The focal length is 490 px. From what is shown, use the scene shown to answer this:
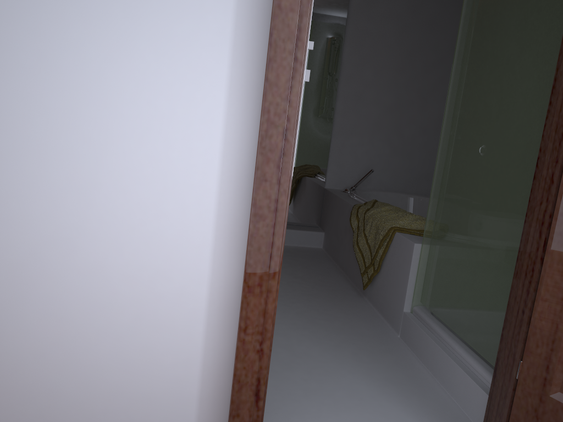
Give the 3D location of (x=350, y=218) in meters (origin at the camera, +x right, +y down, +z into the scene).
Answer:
(0.42, 0.05, 2.97)

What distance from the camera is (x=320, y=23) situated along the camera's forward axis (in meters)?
3.65

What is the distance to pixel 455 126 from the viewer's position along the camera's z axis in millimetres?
2048

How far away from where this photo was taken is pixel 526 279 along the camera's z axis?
1329 millimetres

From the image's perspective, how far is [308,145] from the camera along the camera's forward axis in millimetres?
3812

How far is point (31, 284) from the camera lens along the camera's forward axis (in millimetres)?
1125

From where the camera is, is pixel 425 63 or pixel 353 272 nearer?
pixel 353 272

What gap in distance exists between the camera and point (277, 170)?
43.4 inches

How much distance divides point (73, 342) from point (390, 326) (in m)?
1.61

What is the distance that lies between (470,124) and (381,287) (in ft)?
3.25

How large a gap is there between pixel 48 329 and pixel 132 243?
288 millimetres

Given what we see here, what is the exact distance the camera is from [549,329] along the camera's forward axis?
48.5 inches

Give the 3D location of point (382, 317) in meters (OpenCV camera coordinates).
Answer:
(0.52, 0.54, 2.49)

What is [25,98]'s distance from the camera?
105cm

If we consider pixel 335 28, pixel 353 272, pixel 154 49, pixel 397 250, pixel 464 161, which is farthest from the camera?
pixel 335 28

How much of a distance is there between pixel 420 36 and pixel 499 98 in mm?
2279

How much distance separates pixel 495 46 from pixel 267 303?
4.39 feet

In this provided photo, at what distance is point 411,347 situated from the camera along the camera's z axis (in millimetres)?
2142

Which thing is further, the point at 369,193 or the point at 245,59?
the point at 369,193

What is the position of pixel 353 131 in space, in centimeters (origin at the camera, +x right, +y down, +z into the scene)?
(57, -63, 386)

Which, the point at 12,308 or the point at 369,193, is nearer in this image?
the point at 12,308

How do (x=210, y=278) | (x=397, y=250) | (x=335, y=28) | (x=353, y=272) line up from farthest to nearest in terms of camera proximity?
(x=335, y=28) → (x=353, y=272) → (x=397, y=250) → (x=210, y=278)

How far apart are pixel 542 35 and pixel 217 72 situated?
3.62 ft
